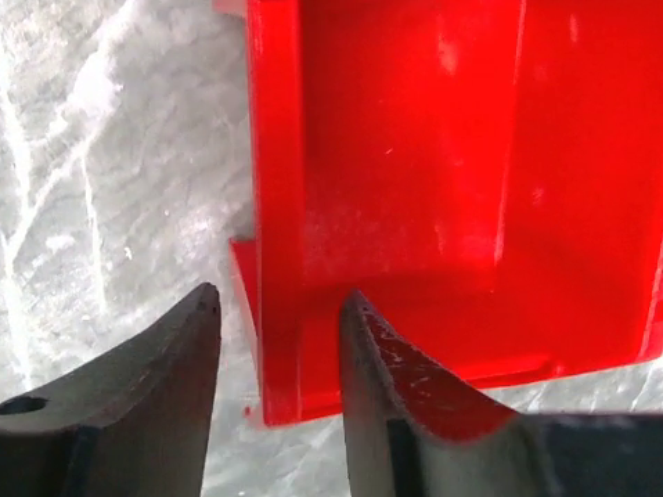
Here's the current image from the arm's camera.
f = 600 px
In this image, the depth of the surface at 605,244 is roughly 19.1 cm.
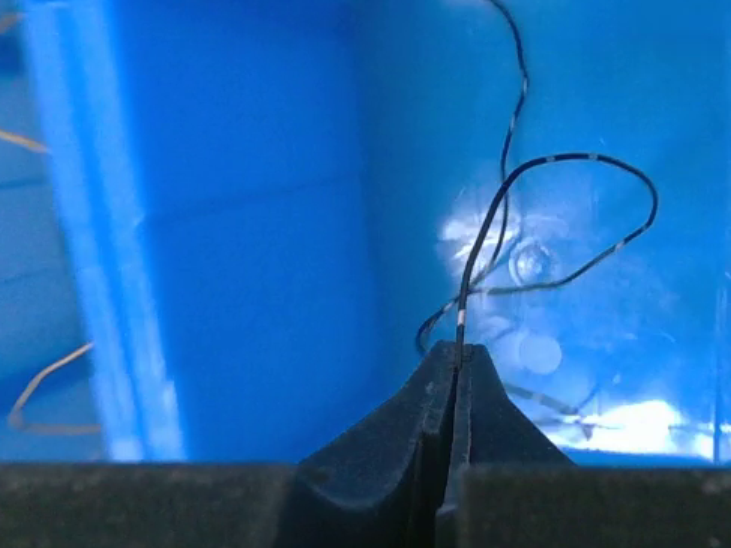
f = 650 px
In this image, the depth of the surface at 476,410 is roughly 9.8 cm.
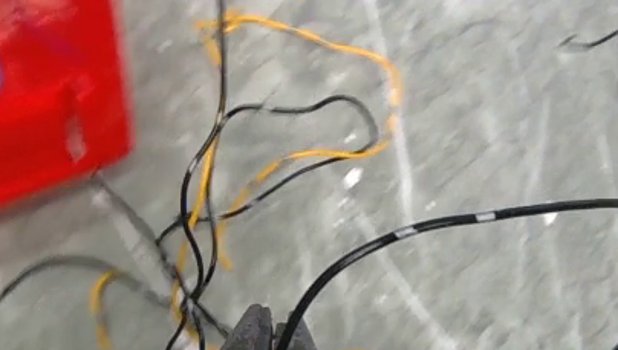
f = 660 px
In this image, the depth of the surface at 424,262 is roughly 26.0 cm.
